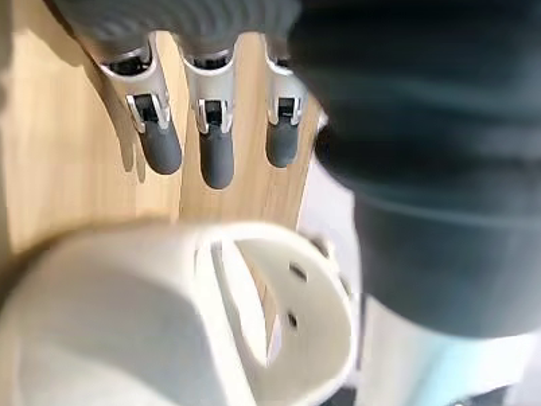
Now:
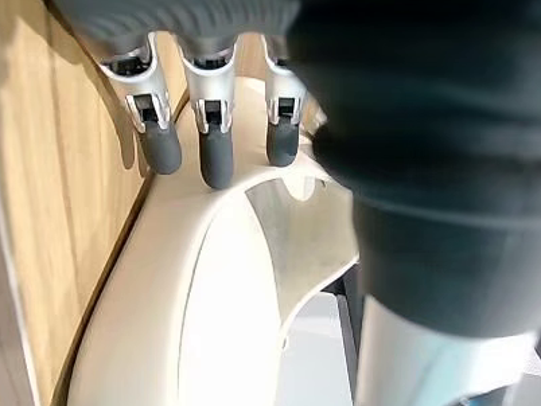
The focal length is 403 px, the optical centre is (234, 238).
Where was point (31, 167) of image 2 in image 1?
moved
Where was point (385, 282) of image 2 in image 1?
on the gripper
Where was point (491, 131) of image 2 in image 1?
on the gripper
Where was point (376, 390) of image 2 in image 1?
on the gripper
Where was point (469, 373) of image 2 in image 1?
on the gripper
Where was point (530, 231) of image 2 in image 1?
on the gripper
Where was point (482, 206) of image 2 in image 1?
on the gripper
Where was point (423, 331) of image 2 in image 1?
on the gripper
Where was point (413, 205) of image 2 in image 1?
on the gripper
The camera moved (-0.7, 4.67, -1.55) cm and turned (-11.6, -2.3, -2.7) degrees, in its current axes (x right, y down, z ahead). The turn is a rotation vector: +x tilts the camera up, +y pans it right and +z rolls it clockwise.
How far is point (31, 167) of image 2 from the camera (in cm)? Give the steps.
In image 1: it moved, so can't triangulate
Depth by eye ≈ 6.4 cm
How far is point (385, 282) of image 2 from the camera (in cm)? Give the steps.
In image 1: it moves with the camera, so can't triangulate
Depth by eye ≈ 6.4 cm
